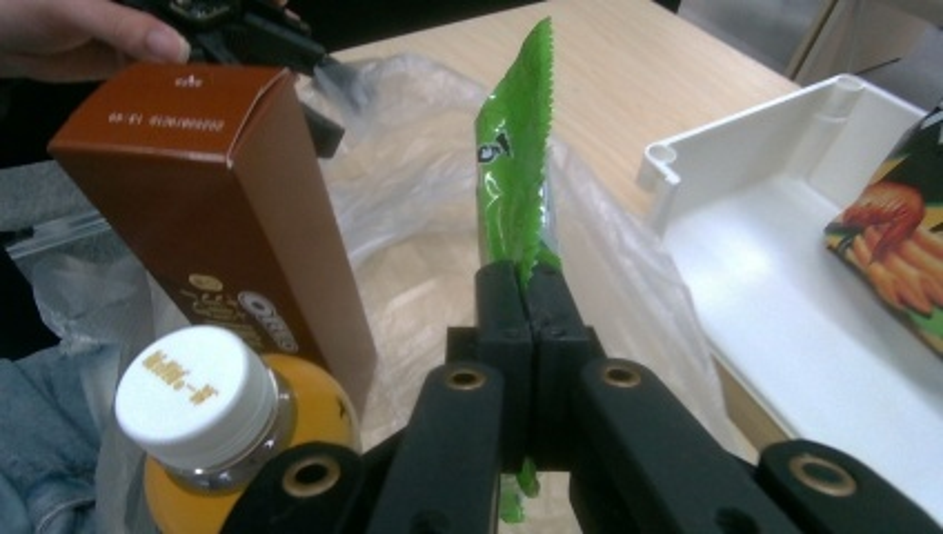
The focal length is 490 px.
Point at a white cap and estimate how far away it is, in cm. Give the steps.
Pixel: (199, 394)
Edge pixels: (145, 352), (249, 446)
Apparent span = √((249 - 145)² + (446 - 352)²) = 140 px
Real span ≈ 3.3 cm
Distance from the camera = focal length × real span / apparent span = 490 × 3.3 / 140 = 11.6 cm
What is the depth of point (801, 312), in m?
0.315
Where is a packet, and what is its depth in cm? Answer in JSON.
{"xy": [881, 234], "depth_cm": 29.1}
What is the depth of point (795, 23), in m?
1.949
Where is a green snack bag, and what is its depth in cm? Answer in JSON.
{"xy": [514, 225], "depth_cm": 12.4}
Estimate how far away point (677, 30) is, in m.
0.564
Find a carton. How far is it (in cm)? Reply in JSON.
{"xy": [181, 147], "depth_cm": 12.8}
